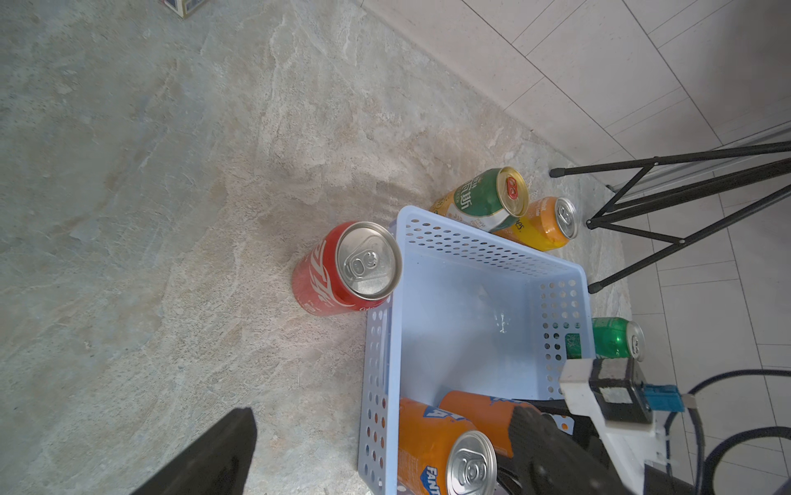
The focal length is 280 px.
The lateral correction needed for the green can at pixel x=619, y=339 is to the right.
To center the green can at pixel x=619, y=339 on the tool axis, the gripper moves 13 inches right and 7 inches down.
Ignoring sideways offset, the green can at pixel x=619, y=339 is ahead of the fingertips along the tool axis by 9 inches.
